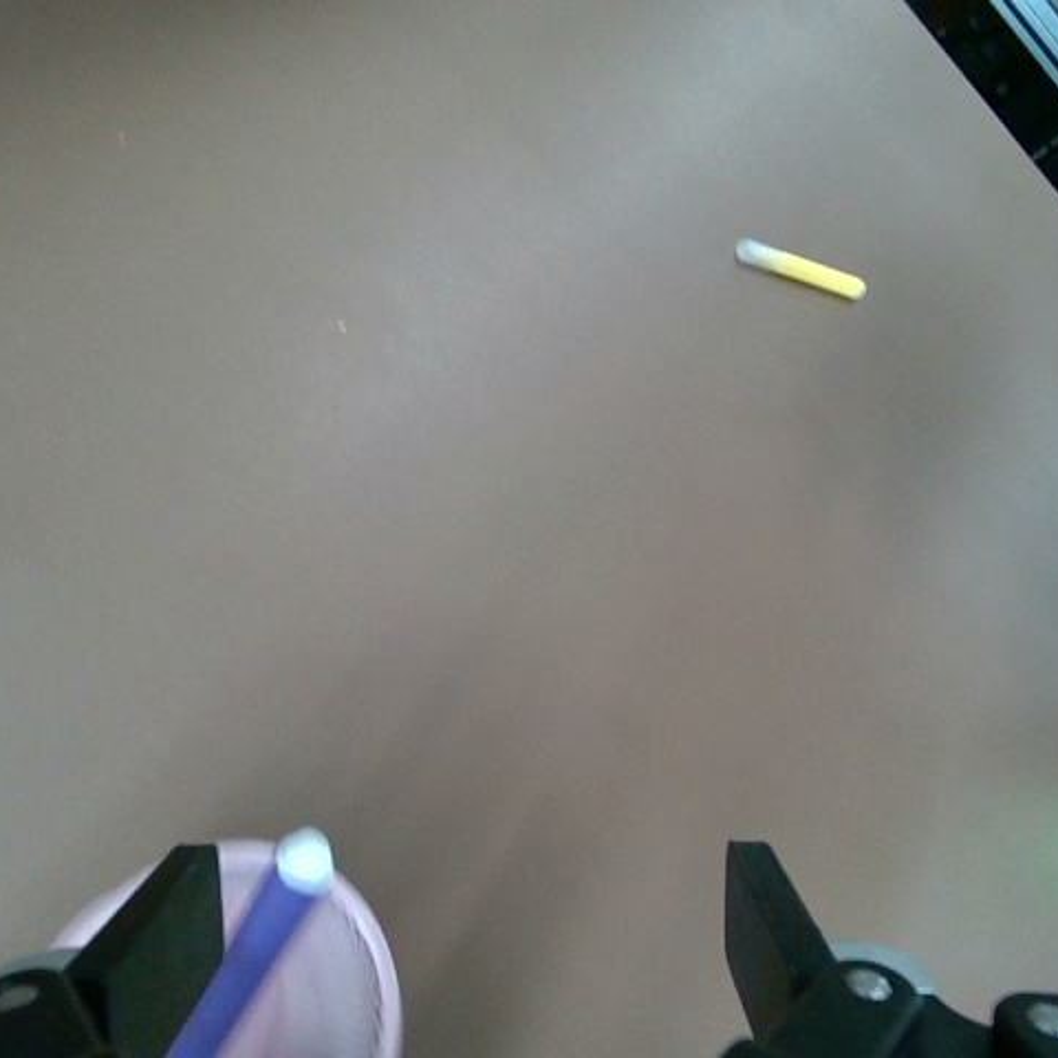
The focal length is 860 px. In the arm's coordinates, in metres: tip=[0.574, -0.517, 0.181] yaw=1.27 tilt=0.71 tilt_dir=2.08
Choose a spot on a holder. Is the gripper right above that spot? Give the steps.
Holder: pixel (358, 979)
Going straight down, the gripper lands at: (245, 884)
Gap right in the picture ≈ 0.024 m
Gap up in the picture ≈ -0.029 m
Picture right, in the arm's axes = (cos(yaw), sin(yaw)) = (cos(1.27), sin(1.27)) = (0.296, 0.955)
Picture up, in the arm's axes = (-sin(yaw), cos(yaw)) = (-0.955, 0.296)
Move = gap right × picture right + gap up × picture up = 0.024 × (0.296, 0.955) + (-0.029) × (-0.955, 0.296) = (0.035, 0.014) m
Target = tip + move = (0.574, -0.517) + (0.035, 0.014) = (0.609, -0.503) m
Length of the move = √(0.035² + 0.014²) = 0.038 m
Lined up (within 0.02 m)? 0.038 ≥ 0.02, so no
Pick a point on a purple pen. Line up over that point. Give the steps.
Purple pen: pixel (261, 951)
Going straight down, the gripper lands at: (245, 884)
Gap right in the picture ≈ -0.023 m
Gap up in the picture ≈ -0.018 m
Picture right, in the arm's axes = (cos(yaw), sin(yaw)) = (cos(1.27), sin(1.27)) = (0.296, 0.955)
Picture up, in the arm's axes = (-sin(yaw), cos(yaw)) = (-0.955, 0.296)
Move = gap right × picture right + gap up × picture up = -0.023 × (0.296, 0.955) + (-0.018) × (-0.955, 0.296) = (0.010, -0.027) m
Target = tip + move = (0.574, -0.517) + (0.010, -0.027) = (0.584, -0.544) m
Length of the move = √(0.010² + (-0.027)²) = 0.029 m
Lined up before moving (within 0.02 m)? 0.029 ≥ 0.02, so no
